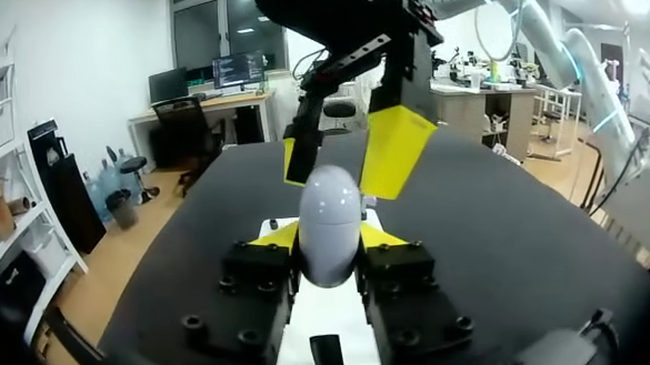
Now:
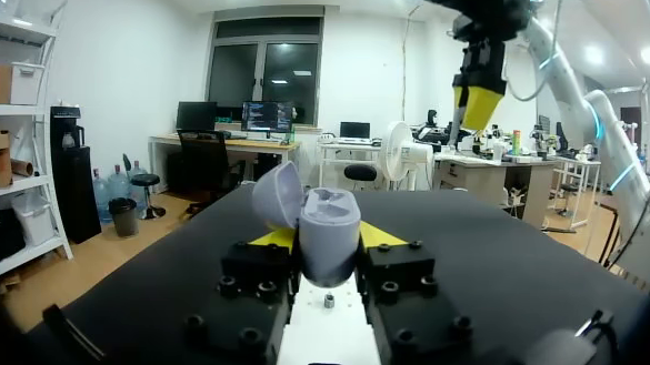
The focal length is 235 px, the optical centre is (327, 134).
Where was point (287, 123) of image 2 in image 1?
[259, 72]
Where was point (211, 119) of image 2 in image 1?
[184, 85]
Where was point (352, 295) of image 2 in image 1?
hidden
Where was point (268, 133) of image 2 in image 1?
[242, 86]
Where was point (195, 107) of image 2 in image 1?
[165, 77]
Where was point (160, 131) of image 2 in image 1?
[136, 111]
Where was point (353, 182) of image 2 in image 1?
[334, 120]
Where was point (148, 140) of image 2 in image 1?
[127, 123]
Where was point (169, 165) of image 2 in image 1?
[153, 142]
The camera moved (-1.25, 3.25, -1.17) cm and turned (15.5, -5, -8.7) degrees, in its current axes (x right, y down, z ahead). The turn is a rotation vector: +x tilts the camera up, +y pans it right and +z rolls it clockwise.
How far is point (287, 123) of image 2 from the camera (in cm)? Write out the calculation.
In image 1: (259, 72)
Lens distortion: small
Corrected for the turn = (259, 72) rotated by (-15.5, 5, 8.7) degrees = (288, 130)
Disparity in y = 130 − 123 = 7 px, too small to triangulate
Estimated depth ≈ 243.3 cm
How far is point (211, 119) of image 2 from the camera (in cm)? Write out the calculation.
In image 1: (184, 85)
Lens distortion: too large to triangulate
Estimated depth ≈ 242.6 cm
